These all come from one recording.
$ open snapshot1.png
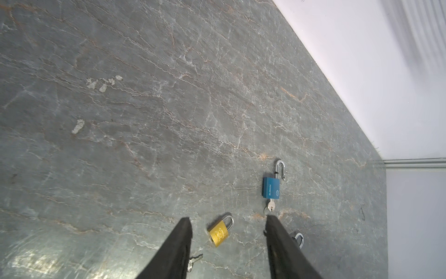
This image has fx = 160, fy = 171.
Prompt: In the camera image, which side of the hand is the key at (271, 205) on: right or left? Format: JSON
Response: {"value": "right"}

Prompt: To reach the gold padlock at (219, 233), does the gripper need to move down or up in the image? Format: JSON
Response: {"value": "down"}

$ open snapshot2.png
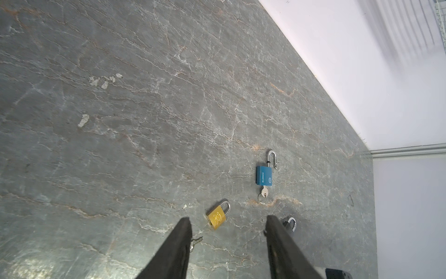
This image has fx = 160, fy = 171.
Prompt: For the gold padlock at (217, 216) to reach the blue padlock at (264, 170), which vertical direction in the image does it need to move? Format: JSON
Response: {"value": "up"}

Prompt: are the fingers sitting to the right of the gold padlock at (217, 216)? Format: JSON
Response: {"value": true}

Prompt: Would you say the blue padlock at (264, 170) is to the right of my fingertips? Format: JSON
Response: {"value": true}

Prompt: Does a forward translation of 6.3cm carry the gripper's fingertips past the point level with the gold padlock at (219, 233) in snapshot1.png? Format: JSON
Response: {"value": false}

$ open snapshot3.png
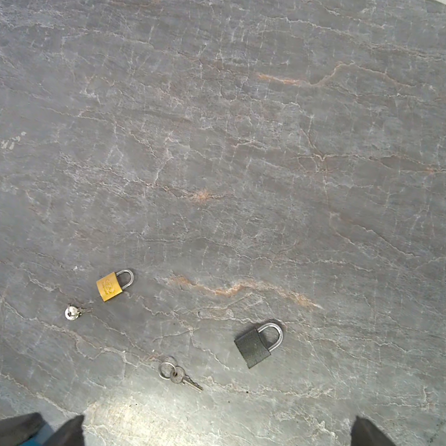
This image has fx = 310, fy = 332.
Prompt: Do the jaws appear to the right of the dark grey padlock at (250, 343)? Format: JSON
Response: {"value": false}

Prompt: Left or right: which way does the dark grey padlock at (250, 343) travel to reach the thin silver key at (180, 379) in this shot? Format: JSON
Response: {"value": "left"}

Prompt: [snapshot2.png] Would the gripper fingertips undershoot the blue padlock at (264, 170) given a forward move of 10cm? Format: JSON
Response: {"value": true}

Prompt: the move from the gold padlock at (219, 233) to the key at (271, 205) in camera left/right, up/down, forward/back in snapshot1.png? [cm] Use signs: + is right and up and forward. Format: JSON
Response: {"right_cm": 9.3, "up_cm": 1.1, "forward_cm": 6.3}

